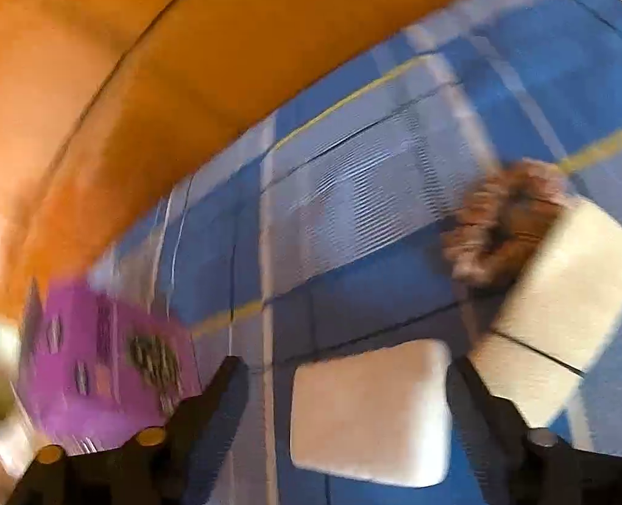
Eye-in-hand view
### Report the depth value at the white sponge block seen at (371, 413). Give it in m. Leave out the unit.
0.140

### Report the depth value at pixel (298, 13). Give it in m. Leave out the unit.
0.321

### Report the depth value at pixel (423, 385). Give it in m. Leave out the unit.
0.131

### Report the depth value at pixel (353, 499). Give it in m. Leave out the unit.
0.160

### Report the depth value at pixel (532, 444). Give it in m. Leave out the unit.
0.064

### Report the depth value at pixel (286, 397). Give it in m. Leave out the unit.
0.218

